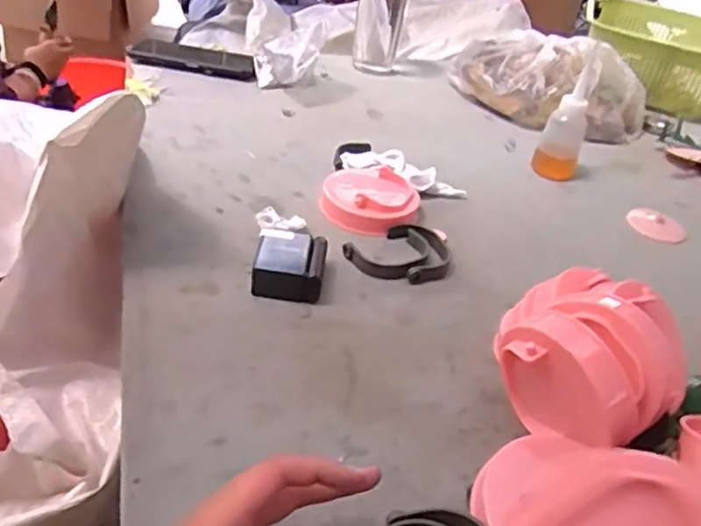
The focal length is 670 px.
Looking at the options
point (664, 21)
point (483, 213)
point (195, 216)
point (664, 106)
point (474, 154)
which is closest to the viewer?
point (195, 216)

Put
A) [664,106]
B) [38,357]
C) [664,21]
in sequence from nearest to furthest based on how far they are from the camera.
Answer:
[38,357] < [664,106] < [664,21]

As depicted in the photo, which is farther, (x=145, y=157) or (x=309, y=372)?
(x=145, y=157)

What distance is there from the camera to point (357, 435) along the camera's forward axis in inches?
17.04

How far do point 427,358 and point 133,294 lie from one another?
23.0cm

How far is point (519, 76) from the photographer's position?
0.873m

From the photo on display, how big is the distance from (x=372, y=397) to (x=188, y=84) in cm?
55.1

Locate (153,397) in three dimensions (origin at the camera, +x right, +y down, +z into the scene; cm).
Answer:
(-12.6, 8.6, 43.3)

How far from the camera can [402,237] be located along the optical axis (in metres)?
0.632

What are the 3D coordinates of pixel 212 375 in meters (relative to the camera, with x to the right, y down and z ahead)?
(-0.093, 0.076, 0.454)

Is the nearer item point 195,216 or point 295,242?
point 295,242

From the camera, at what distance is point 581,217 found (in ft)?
2.374

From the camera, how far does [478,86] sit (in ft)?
3.003

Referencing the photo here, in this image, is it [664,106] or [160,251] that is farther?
[664,106]

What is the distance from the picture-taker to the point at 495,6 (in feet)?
4.266

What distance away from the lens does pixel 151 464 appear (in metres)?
0.394

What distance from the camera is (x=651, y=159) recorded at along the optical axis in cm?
85.9

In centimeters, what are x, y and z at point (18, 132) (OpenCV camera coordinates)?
(-32.9, -12.9, 66.9)

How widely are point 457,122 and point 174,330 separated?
1.683 ft

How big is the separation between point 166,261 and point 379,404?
0.219 meters

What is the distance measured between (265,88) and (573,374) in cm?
61.4

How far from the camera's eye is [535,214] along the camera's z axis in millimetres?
719

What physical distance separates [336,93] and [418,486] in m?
0.617
